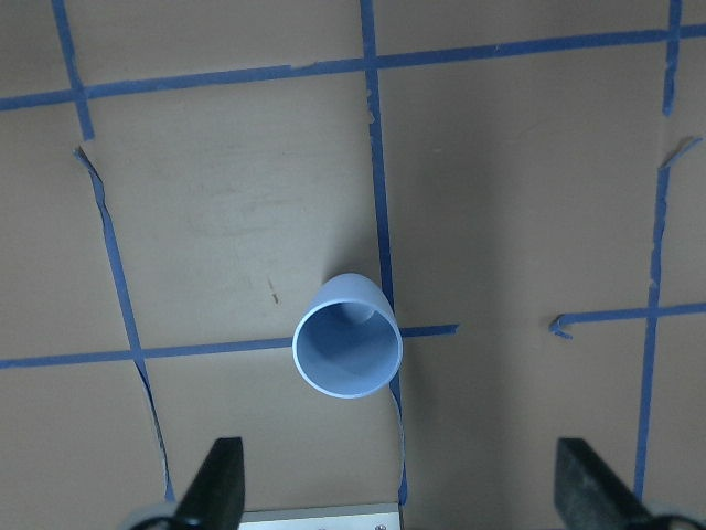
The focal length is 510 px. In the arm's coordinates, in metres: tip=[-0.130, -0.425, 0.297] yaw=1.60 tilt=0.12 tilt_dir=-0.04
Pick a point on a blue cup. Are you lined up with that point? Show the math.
Blue cup: at (346, 345)
Spot straight below the gripper: (374, 251)
Error right in the image: about -0.026 m
Error up in the image: about -0.075 m
Image right, in the arm's axes = (cos(yaw), sin(yaw)) = (cos(1.60), sin(1.60)) = (-0.029, 1.000)
Image up, in the arm's axes = (-sin(yaw), cos(yaw)) = (-1.000, -0.029)
Move = error right * image right + error up * image up = -0.026 * (-0.029, 1.000) + (-0.075) * (-1.000, -0.029) = (0.076, -0.024) m
New position = tip + move = (-0.130, -0.425) + (0.076, -0.024) = (-0.054, -0.449) m
Distance to move = sqrt(0.076^2 + (-0.024)^2) = 0.080 m
Lined up (within 0.02 m)? 0.080 >= 0.02, so no
